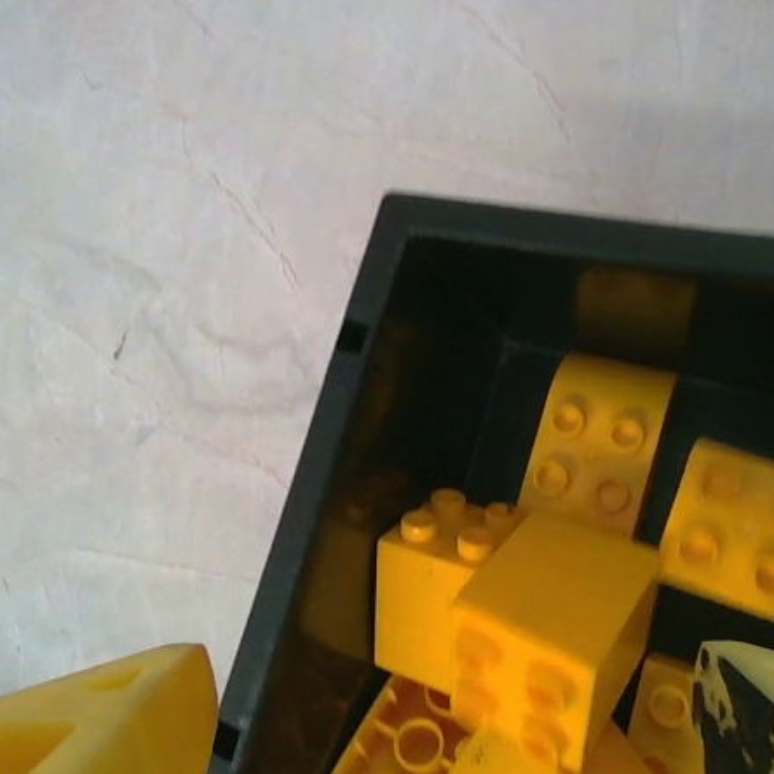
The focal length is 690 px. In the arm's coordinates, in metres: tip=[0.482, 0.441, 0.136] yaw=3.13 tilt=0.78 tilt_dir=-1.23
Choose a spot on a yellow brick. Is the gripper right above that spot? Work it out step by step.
Yellow brick: pixel (551, 617)
Spot straight below the gripper: (526, 655)
Error right in the picture ≈ 0.004 m
Error up in the picture ≈ 0.007 m
Picture right, in the arm's axes = (cos(yaw), sin(yaw)) = (cos(3.13), sin(3.13)) = (-1.000, 0.012)
Picture up, in the arm's axes = (-sin(yaw), cos(yaw)) = (-0.012, -1.000)
Move = error right × picture right + error up × picture up = 0.004 × (-1.000, 0.012) + 0.007 × (-0.012, -1.000) = (-0.004, -0.007) m
Target = tip + move = (0.482, 0.441) + (-0.004, -0.007) = (0.478, 0.434) m
Distance to move = √((-0.004)² + (-0.007)²) = 0.008 m
Lined up (within 0.02 m)? 0.008 < 0.02, so yes
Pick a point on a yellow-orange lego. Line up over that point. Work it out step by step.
Yellow-orange lego: pixel (750, 522)
Spot straight below the gripper: (526, 655)
Error right in the picture ≈ 0.045 m
Error up in the picture ≈ 0.027 m
Picture right, in the arm's axes = (cos(yaw), sin(yaw)) = (cos(3.13), sin(3.13)) = (-1.000, 0.012)
Picture up, in the arm's axes = (-sin(yaw), cos(yaw)) = (-0.012, -1.000)
Move = error right × picture right + error up × picture up = 0.045 × (-1.000, 0.012) + 0.027 × (-0.012, -1.000) = (-0.045, -0.026) m
Target = tip + move = (0.482, 0.441) + (-0.045, -0.026) = (0.437, 0.415) m
Distance to move = √((-0.045)² + (-0.026)²) = 0.052 m
Lined up before moving (within 0.02 m)? 0.052 ≥ 0.02, so no
